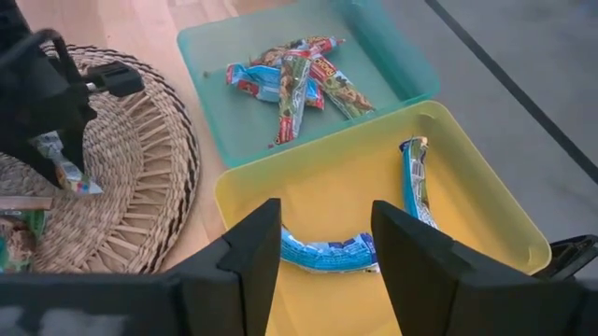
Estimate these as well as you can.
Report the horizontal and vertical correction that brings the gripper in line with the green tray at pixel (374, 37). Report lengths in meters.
right by 0.092, up by 0.076
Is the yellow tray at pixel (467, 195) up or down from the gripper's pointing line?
down
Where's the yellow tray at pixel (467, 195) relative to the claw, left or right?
right
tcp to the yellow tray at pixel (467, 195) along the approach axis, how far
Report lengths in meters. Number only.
0.197
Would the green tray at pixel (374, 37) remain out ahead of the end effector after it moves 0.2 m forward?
yes
